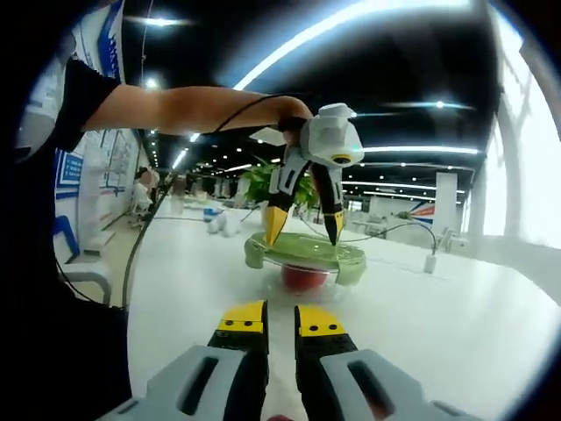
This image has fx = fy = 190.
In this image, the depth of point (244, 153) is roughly 5391 millimetres.
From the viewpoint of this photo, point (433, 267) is 380 millimetres away.
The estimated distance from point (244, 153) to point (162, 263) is 5659 millimetres.
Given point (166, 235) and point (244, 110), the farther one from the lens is point (166, 235).
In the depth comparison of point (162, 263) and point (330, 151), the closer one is point (330, 151).
